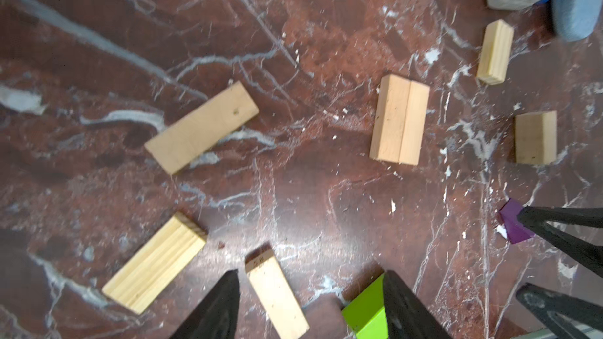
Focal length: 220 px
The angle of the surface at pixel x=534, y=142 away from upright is 1 degree.
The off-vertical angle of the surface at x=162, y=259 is 88 degrees.
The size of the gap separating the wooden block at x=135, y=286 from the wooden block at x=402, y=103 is 15 centimeters.
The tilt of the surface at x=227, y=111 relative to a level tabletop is 1 degree.
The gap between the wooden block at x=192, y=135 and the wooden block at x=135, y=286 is 3 centimeters.
